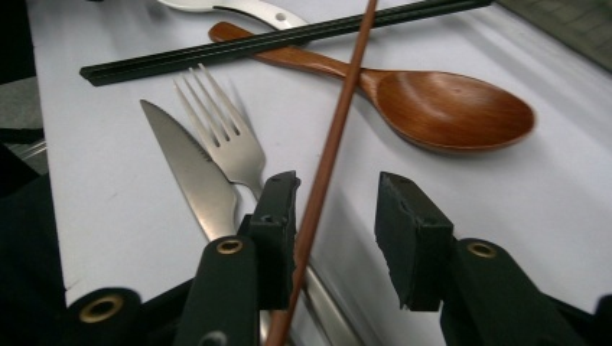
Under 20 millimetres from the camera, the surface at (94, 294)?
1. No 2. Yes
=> 1.
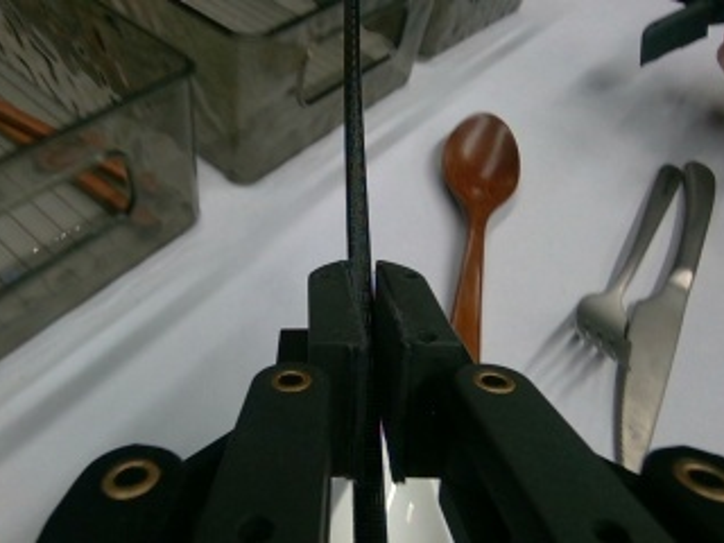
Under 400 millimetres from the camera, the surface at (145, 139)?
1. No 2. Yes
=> 2.
